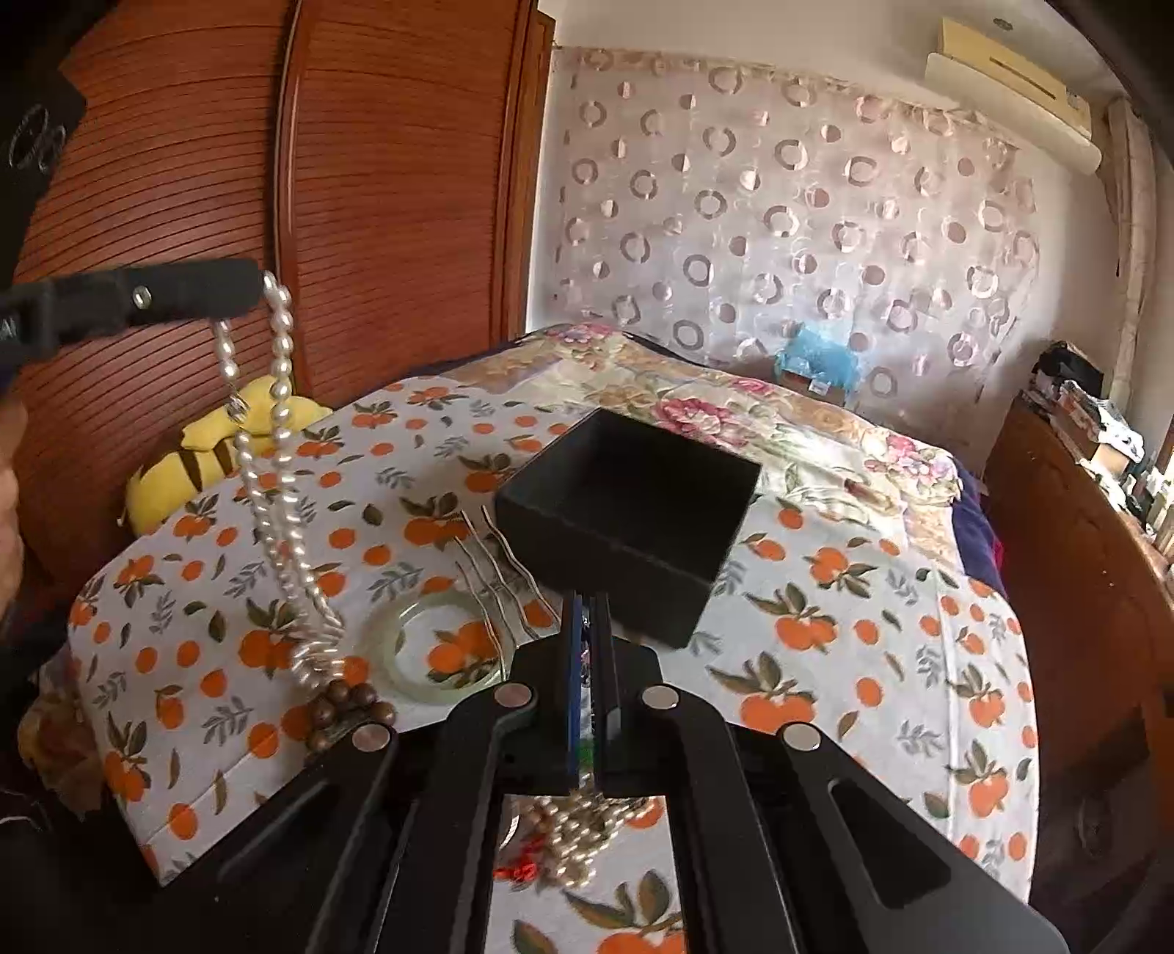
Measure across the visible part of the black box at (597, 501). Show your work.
Physical span ~ 14.1 cm
Opposite edges: (523, 468), (724, 559)
Apparent span = sqrt((724 - 523)**2 + (559 - 468)**2) = 221 px
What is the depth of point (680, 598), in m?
0.21
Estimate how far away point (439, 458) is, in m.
0.36
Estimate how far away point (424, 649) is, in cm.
22.2
